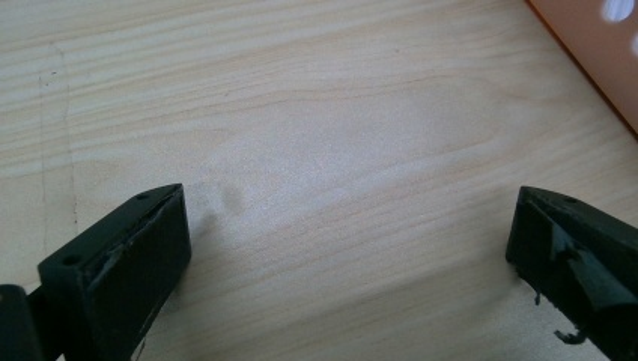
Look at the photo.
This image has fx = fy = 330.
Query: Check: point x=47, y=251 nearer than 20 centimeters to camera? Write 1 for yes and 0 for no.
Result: 1
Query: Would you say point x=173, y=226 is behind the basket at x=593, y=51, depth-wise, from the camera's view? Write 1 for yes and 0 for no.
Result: 0
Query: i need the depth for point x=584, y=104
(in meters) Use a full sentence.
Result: In this image, the depth of point x=584, y=104 is roughly 0.117 meters.
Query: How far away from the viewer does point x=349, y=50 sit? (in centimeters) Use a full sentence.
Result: The depth of point x=349, y=50 is 12.5 centimeters.
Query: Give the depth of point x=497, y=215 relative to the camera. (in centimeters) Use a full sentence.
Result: Point x=497, y=215 has a depth from the camera of 10.3 centimeters.
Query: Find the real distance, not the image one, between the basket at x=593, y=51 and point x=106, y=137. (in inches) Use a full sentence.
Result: The basket at x=593, y=51 and point x=106, y=137 are 6.7 inches apart.
